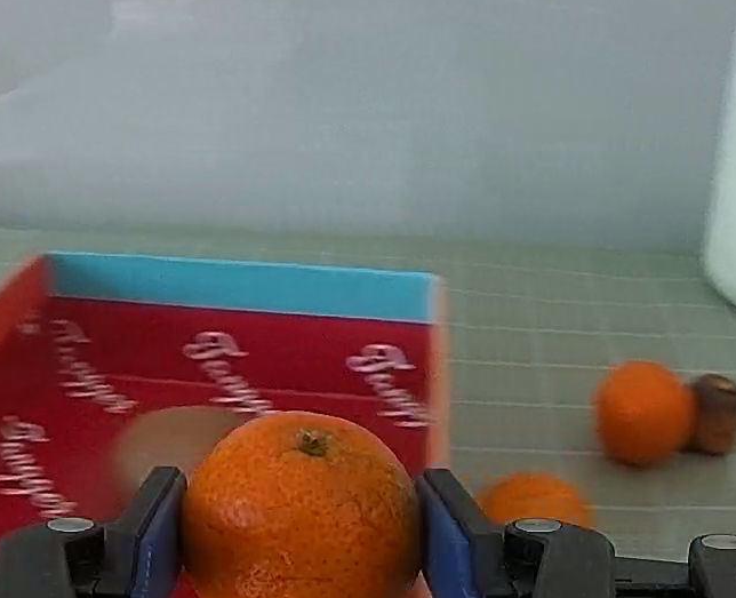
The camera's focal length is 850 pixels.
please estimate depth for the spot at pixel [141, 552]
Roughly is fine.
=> 0.10 metres
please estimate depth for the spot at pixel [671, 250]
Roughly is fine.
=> 0.52 metres
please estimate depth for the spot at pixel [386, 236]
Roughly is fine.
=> 0.54 metres
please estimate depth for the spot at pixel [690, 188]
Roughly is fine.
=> 0.51 metres
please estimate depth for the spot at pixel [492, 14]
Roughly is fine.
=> 0.48 metres
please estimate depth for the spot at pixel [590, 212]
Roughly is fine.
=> 0.52 metres
